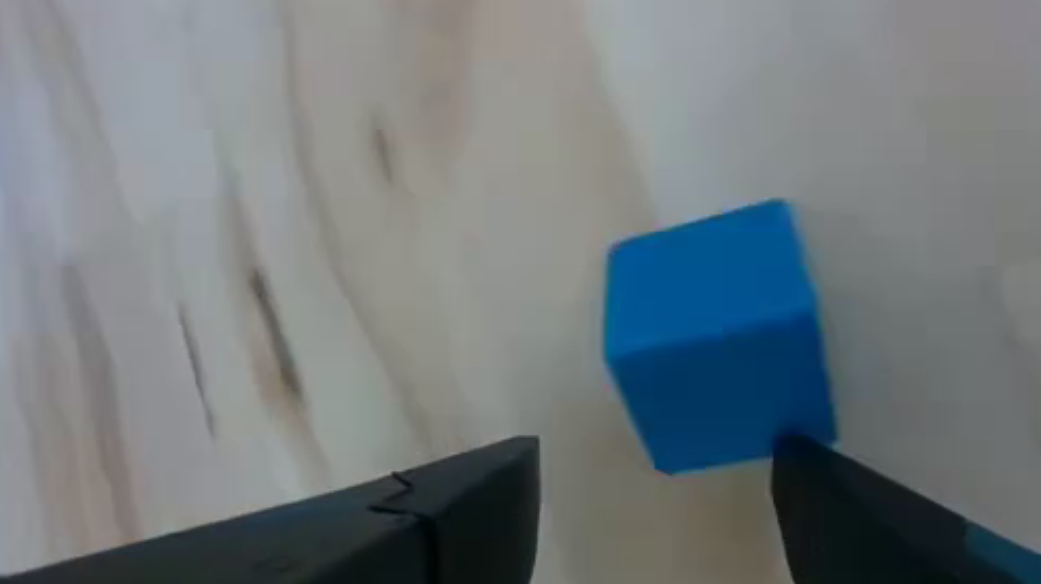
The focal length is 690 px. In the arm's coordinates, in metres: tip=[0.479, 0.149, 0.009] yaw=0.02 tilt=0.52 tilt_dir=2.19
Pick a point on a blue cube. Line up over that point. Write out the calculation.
Blue cube: at (710, 300)
Going straight down, the gripper lands at: (656, 468)
Error right in the picture ≈ 0.010 m
Error up in the picture ≈ 0.024 m
Picture right, in the arm's axes = (cos(yaw), sin(yaw)) = (cos(0.02), sin(0.02)) = (1.000, 0.020)
Picture up, in the arm's axes = (-sin(yaw), cos(yaw)) = (-0.020, 1.000)
Move = error right × picture right + error up × picture up = 0.010 × (1.000, 0.020) + 0.024 × (-0.020, 1.000) = (0.010, 0.024) m
New position = tip + move = (0.479, 0.149) + (0.010, 0.024) = (0.489, 0.173) m
Length of the move = √(0.010² + 0.024²) = 0.026 m
Lined up before moving (within 0.02 m)? 0.026 ≥ 0.02, so no
